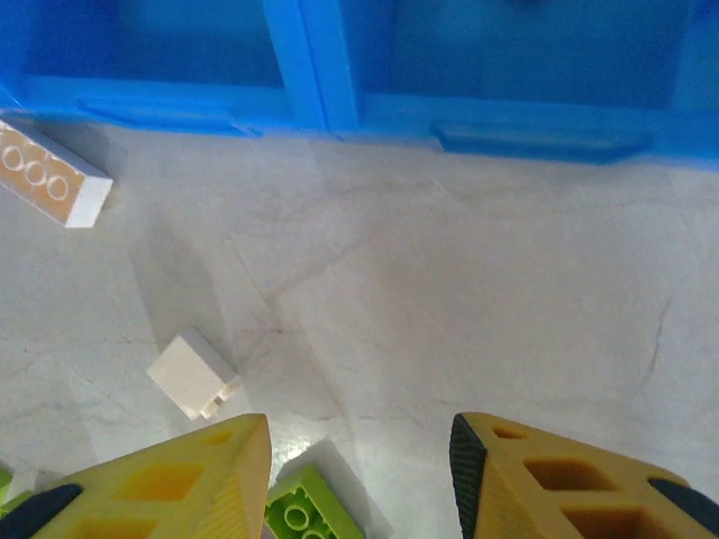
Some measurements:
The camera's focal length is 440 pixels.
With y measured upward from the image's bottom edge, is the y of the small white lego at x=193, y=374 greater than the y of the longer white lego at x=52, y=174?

no

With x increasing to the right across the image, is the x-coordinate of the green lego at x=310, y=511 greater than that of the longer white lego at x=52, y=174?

yes

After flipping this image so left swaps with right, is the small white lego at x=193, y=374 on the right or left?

right

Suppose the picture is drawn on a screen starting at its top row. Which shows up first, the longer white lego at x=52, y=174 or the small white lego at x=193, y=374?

the longer white lego

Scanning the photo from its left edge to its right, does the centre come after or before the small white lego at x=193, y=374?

after

